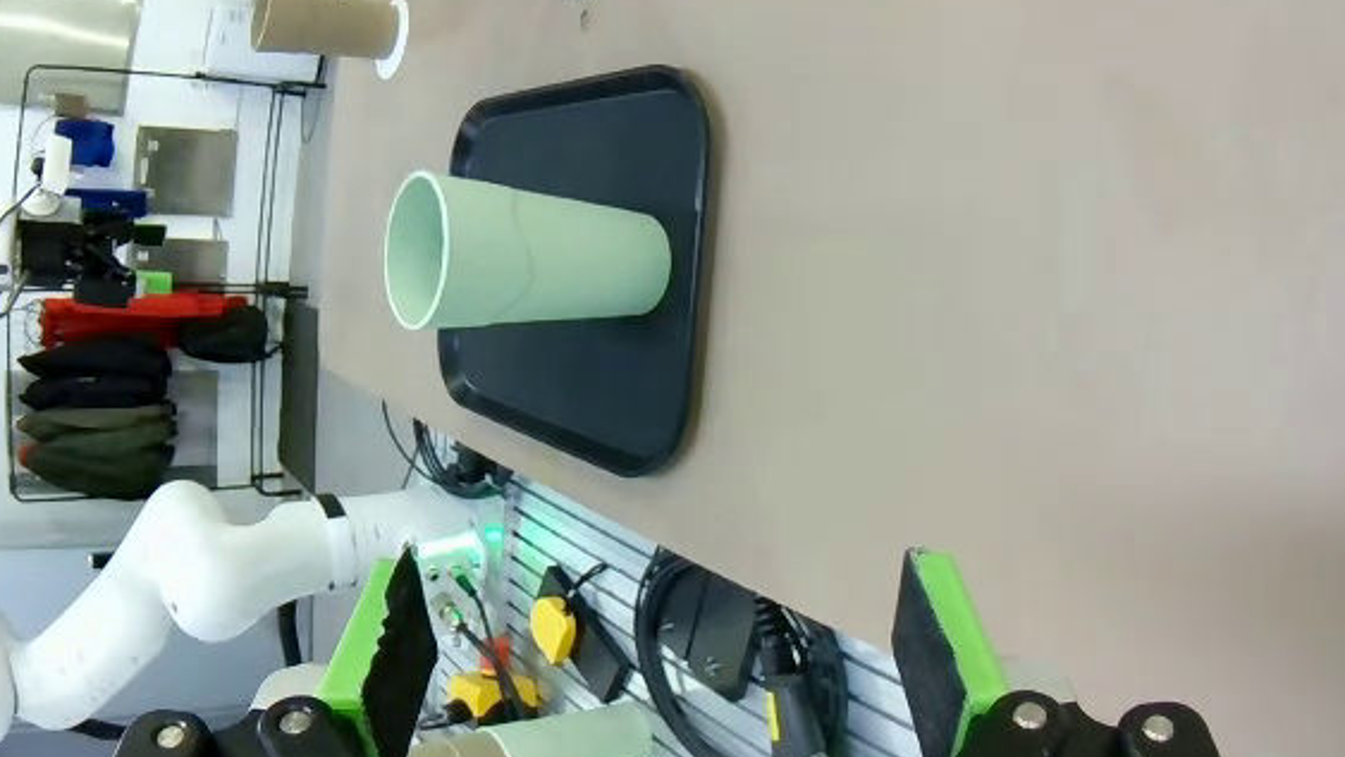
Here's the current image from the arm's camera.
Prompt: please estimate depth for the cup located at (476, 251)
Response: 0.440 meters.

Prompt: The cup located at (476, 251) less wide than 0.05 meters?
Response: Nope.

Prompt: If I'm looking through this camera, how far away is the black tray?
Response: 0.598 meters.

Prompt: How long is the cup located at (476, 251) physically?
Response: 0.173 meters.

